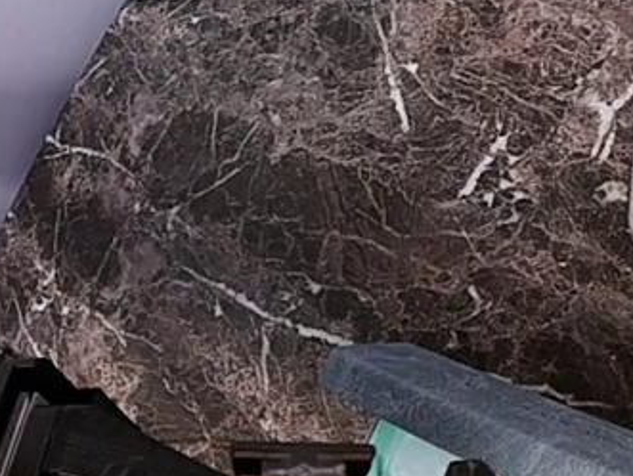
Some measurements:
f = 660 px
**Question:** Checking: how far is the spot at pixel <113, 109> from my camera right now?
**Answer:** Measured from the camera, the spot at pixel <113, 109> is 539 mm away.

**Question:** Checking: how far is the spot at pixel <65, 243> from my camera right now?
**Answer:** Measured from the camera, the spot at pixel <65, 243> is 520 mm away.

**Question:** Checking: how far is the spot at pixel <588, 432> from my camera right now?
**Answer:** Measured from the camera, the spot at pixel <588, 432> is 216 mm away.

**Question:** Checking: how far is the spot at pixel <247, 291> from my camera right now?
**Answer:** Measured from the camera, the spot at pixel <247, 291> is 394 mm away.

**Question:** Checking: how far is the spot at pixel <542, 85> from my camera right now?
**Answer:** Measured from the camera, the spot at pixel <542, 85> is 323 mm away.

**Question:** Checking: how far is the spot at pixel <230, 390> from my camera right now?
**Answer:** Measured from the camera, the spot at pixel <230, 390> is 379 mm away.

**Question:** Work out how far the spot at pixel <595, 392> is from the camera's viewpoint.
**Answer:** Judging by eye, the spot at pixel <595, 392> is 267 mm from the camera.

